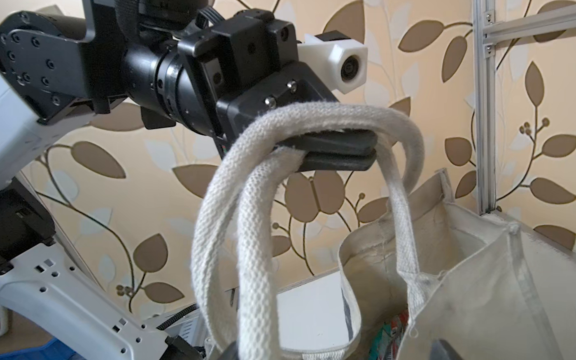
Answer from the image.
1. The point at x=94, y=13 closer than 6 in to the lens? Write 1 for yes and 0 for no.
0
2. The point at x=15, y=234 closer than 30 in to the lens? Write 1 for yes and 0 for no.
1
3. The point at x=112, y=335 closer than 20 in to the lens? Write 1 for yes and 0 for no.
1
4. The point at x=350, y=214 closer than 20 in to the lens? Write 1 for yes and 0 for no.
0
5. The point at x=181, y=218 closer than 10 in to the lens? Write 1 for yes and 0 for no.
0
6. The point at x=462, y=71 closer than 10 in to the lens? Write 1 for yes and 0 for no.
0
